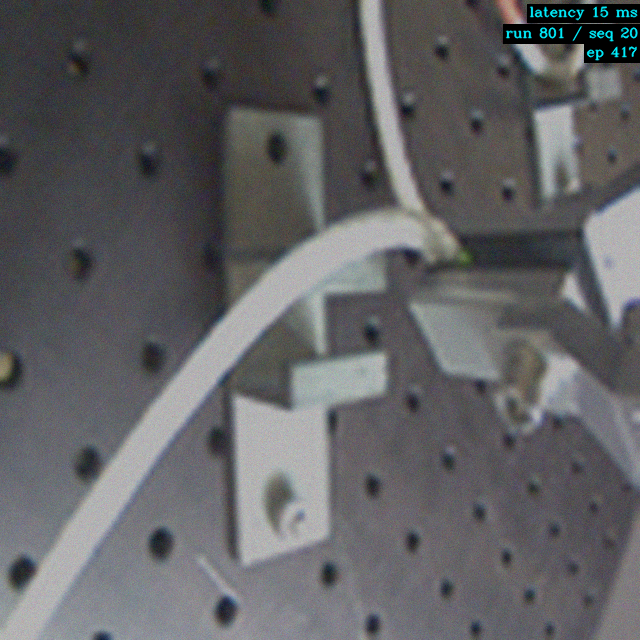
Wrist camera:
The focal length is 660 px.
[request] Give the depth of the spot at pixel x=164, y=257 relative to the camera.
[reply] 0.150 m
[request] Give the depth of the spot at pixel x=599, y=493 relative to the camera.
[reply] 0.278 m
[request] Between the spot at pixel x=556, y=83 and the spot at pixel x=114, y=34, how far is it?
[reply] 0.165 m
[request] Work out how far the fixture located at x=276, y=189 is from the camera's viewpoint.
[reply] 0.164 m
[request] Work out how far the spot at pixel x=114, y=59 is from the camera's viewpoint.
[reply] 0.141 m
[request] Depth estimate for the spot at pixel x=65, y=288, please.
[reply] 0.136 m
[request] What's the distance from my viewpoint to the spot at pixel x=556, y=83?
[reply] 0.233 m
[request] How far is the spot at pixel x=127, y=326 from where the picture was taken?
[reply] 0.145 m
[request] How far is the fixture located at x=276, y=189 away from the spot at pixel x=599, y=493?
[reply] 0.197 m
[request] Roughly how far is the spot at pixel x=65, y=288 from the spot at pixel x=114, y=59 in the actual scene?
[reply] 0.041 m
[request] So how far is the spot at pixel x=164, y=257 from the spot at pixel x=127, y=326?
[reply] 0.015 m
